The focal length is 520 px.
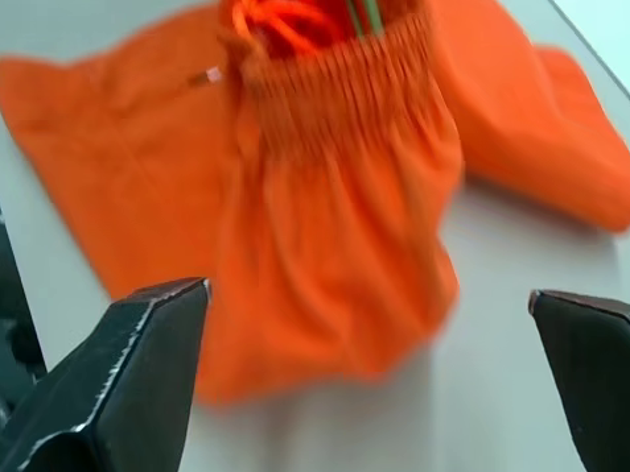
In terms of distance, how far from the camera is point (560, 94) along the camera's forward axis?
249mm

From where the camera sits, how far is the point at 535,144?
0.219 metres

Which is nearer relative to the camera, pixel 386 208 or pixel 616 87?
pixel 386 208

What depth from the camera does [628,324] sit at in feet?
0.230

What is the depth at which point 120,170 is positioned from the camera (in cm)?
27.2

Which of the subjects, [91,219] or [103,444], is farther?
[91,219]

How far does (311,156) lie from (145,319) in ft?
0.384

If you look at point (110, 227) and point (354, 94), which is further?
point (110, 227)

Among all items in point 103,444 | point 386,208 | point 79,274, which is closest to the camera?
point 103,444

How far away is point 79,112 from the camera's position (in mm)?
290

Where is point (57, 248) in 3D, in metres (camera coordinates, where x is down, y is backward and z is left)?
(0.006, -0.254, 0.124)

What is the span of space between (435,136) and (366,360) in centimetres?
8.0

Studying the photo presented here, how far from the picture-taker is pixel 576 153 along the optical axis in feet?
0.716

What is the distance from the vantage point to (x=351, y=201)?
0.175m

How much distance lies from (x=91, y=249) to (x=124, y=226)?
0.019 metres

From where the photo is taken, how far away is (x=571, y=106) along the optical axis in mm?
244

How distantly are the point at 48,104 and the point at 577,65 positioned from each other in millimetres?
283

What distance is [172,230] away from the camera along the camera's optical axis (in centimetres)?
25.3

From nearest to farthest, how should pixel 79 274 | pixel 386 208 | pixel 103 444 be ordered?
pixel 103 444 < pixel 386 208 < pixel 79 274

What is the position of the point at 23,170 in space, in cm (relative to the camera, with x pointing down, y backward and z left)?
(-3.3, -27.3, 15.0)

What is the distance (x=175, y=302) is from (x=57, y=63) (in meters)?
0.286

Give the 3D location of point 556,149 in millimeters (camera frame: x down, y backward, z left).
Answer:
(-37, -218, -103)

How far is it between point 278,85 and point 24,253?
6.25 inches
